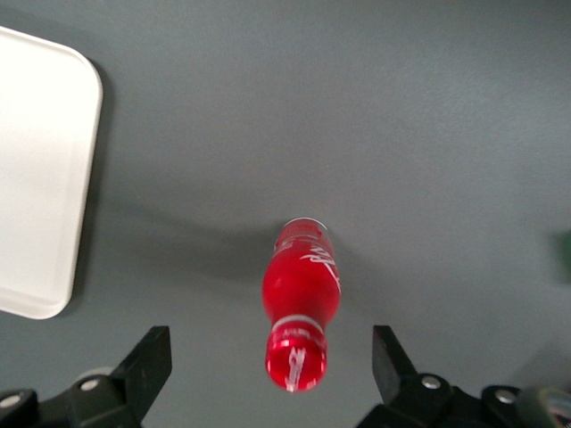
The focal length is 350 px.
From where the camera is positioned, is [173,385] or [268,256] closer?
[268,256]

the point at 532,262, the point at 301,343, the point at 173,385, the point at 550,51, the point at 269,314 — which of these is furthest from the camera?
the point at 173,385

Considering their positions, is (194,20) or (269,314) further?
(194,20)

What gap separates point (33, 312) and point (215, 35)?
0.333 metres

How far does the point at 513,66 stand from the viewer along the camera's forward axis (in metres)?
0.302

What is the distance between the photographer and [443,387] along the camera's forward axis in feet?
0.303

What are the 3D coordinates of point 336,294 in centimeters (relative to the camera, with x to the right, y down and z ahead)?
(2.9, 5.0, 21.4)

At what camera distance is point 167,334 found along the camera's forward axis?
13.7cm

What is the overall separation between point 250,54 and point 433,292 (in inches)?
11.35

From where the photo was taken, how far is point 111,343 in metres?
0.367

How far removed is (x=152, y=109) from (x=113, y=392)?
0.912 ft

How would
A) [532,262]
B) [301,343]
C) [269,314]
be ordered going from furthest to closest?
[532,262]
[269,314]
[301,343]

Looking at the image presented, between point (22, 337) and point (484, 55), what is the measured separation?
1.771 feet

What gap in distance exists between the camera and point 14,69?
12.23 inches

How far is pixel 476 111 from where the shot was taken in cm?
31.0

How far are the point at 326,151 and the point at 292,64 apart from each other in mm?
83

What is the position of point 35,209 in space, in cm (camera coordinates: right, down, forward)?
(-25.2, -0.4, 33.7)

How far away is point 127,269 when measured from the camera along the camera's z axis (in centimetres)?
34.9

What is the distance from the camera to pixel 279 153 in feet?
1.056

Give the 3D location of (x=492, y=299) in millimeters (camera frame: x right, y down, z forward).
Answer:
(207, 86, 347)

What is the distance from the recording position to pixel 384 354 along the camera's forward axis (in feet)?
0.387

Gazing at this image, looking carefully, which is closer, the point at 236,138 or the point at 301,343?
the point at 301,343
